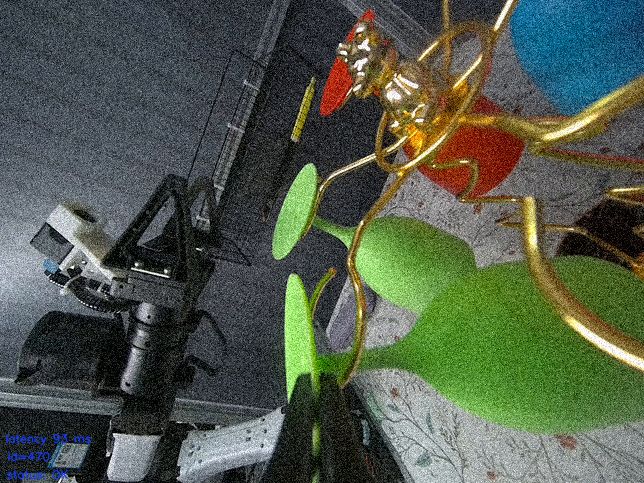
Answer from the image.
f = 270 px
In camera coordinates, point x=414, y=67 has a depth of 114 mm.
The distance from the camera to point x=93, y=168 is 529 mm.
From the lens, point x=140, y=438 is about 345 mm away.
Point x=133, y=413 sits 278 mm from the camera.
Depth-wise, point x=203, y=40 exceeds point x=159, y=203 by 336 mm.
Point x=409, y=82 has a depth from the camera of 115 mm.
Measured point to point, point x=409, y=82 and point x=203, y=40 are 603 mm apart.
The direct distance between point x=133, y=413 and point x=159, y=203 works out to 216 mm.
